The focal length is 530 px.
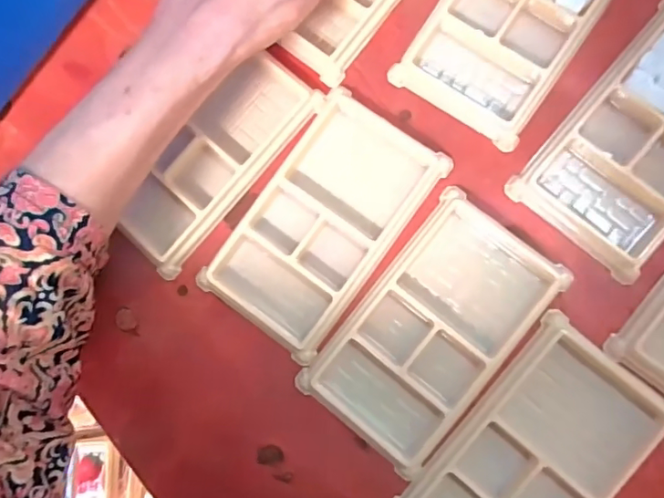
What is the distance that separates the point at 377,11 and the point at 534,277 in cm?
17.2

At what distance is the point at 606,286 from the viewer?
284mm

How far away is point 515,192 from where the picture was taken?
0.948 ft

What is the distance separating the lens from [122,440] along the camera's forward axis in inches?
12.01

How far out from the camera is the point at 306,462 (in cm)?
28.9

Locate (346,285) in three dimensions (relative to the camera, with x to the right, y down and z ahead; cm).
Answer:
(0.8, 2.0, 28.6)

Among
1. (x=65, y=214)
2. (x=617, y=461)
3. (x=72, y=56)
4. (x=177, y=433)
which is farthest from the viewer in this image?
(x=72, y=56)

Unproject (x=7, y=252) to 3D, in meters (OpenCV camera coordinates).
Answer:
(-0.131, 0.001, 0.213)

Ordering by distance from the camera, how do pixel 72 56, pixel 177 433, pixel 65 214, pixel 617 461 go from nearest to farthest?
pixel 65 214, pixel 617 461, pixel 177 433, pixel 72 56

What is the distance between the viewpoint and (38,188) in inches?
8.57

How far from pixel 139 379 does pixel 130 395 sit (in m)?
0.01

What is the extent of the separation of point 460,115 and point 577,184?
73mm

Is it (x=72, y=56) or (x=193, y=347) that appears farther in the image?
(x=72, y=56)

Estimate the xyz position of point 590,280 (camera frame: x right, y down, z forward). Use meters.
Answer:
(0.138, 0.017, 0.285)

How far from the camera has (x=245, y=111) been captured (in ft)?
1.02

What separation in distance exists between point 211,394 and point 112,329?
0.233 ft

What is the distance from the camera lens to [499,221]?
0.956 ft

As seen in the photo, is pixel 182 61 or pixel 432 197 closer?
pixel 182 61

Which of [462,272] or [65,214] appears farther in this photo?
[462,272]

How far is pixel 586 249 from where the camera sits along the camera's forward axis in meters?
0.28

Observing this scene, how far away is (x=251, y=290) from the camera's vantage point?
11.91 inches

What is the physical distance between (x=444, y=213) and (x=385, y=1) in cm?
12.6

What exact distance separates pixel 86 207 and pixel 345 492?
196mm
